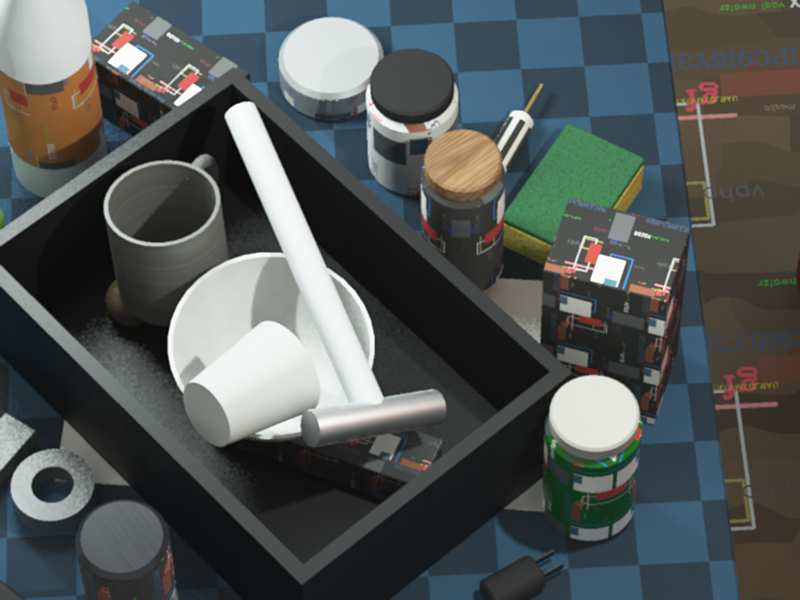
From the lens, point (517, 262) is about 8.4 ft away.
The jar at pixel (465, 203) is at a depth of 8.0 ft.
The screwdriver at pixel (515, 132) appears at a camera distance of 8.6 ft.
